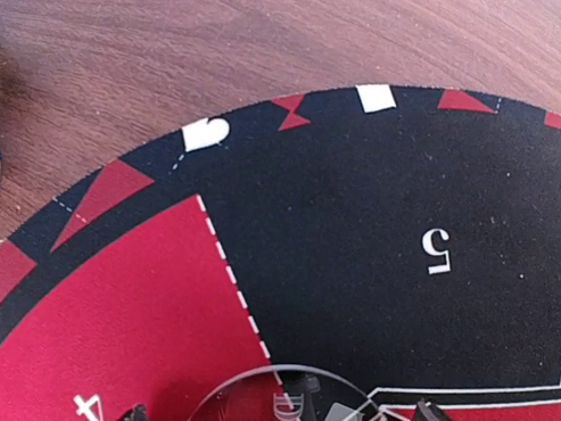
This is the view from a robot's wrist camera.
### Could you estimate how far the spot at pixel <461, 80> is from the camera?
It's 13.2 centimeters away.

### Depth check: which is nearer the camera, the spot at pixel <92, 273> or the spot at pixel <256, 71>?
The spot at pixel <92, 273> is nearer the lens.

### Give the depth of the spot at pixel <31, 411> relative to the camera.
Somewhere near 9.2 centimeters.

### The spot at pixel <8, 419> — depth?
It's 9.0 centimeters away.

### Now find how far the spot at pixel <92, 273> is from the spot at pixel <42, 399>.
4.4 centimeters or so.

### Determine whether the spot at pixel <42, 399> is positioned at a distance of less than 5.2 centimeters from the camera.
no

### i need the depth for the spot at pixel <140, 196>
11.2 centimeters from the camera.

